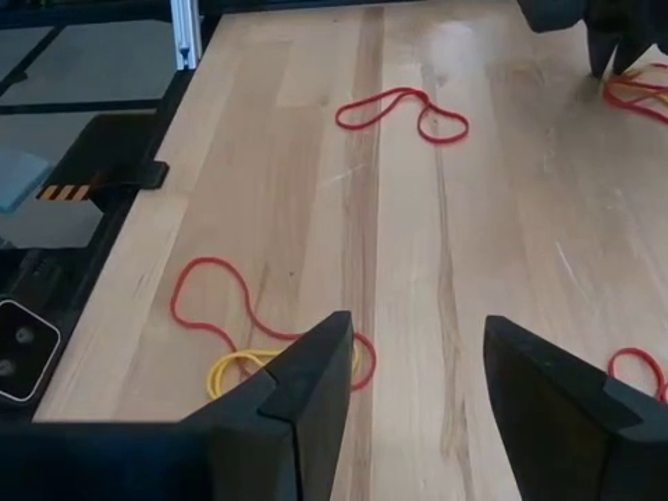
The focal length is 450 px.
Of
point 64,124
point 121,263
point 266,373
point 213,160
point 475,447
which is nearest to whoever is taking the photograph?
point 266,373

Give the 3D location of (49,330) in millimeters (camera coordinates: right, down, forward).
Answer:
(-158, 45, 268)

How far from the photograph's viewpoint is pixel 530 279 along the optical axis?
0.847 ft

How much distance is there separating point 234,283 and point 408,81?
24.0 centimetres

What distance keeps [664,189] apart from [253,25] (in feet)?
1.410

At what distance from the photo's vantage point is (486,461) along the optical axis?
0.670 ft

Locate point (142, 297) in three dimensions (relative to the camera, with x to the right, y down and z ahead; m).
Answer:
(-0.119, 0.029, 0.296)

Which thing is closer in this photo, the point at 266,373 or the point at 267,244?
the point at 266,373

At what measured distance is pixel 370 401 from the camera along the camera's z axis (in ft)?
0.758

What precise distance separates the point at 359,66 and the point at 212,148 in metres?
0.158

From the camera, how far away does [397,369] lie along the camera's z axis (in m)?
0.239

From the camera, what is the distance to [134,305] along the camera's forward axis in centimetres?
29.3

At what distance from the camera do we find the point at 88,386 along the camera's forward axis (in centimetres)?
26.4

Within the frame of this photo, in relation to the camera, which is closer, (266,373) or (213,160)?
(266,373)

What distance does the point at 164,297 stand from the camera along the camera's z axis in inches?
11.54

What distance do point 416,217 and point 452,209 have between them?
26mm

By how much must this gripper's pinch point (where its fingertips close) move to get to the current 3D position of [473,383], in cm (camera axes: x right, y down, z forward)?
(5.1, 5.0, 12.0)

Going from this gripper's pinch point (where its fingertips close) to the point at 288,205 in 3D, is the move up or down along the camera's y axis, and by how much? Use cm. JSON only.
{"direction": "up", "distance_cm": 5.1}

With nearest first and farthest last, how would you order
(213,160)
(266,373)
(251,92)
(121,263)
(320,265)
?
(266,373)
(320,265)
(121,263)
(213,160)
(251,92)

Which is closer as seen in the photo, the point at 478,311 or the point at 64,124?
the point at 478,311

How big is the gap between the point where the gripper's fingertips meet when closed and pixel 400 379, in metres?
0.138

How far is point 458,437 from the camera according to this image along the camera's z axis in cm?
21.3

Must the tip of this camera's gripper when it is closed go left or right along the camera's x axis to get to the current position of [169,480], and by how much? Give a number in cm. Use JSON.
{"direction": "left", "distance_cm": 3.5}

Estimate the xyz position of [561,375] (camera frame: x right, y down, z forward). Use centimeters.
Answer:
(3.7, 2.0, 7.0)

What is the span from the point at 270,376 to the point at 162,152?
35.3 centimetres

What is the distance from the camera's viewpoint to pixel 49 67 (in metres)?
2.306

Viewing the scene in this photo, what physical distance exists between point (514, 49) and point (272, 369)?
431 millimetres
